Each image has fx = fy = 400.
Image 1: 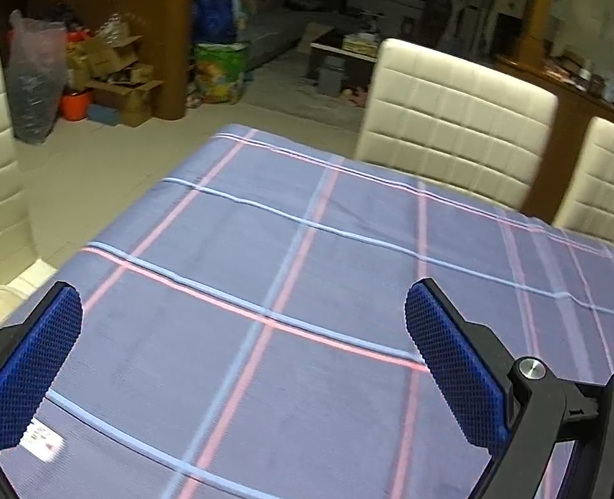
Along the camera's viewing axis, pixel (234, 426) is 0.29 metres out.
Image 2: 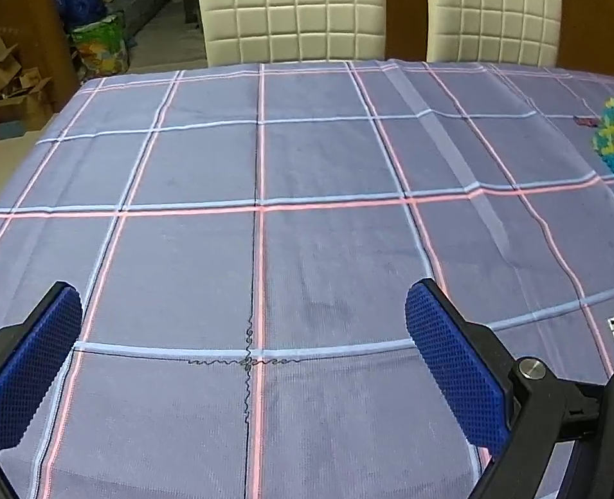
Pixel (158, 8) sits 3.44 metres from the camera.
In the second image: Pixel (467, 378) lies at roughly 0.09 metres from the camera.
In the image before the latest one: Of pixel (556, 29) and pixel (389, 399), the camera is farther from pixel (556, 29).
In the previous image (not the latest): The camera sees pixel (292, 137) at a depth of 2.45 metres.
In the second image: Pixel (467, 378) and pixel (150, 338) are 0.27 metres apart.
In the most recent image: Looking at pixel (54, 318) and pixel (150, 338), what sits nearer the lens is pixel (54, 318).
